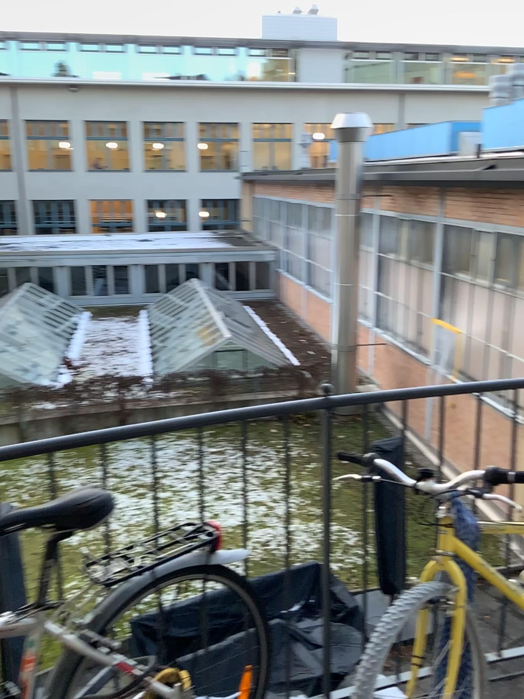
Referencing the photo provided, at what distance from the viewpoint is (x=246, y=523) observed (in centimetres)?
184

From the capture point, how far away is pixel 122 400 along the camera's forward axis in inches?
66.1

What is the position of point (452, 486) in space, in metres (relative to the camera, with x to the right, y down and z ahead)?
(0.49, 0.35, 1.70)

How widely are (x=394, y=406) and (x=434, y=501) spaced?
29cm

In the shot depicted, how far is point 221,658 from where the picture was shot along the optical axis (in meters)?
1.80

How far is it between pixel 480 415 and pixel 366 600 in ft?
2.17

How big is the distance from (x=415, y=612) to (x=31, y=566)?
100cm

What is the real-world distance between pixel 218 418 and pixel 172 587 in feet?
1.47

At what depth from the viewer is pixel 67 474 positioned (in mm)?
1615

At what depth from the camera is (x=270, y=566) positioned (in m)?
1.91

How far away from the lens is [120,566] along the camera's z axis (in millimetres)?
1628

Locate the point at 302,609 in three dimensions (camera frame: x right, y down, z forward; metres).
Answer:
(0.12, 0.77, 1.97)

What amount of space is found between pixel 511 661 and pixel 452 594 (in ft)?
2.03

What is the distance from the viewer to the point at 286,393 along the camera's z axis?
1.83m

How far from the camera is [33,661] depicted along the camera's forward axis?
145 cm

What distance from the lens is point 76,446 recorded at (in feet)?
5.29

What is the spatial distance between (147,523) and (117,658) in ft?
1.03

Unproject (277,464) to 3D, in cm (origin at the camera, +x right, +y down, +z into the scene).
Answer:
(4, 32, 185)
